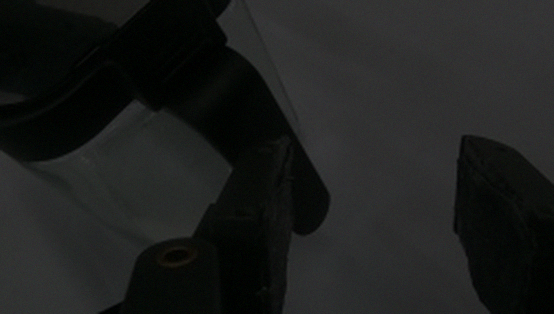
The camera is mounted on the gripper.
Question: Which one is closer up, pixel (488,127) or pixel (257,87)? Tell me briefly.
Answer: Going with pixel (257,87).

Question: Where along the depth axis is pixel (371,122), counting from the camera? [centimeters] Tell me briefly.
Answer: Maybe 17.2 cm.

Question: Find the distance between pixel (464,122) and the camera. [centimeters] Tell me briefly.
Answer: 16.0 cm from the camera.

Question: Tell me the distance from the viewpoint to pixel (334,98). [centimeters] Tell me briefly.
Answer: 18.4 cm.

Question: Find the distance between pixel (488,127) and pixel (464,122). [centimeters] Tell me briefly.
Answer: Just about 0.8 cm.

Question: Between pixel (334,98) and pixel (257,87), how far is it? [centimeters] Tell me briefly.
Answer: Estimated: 8.7 cm.

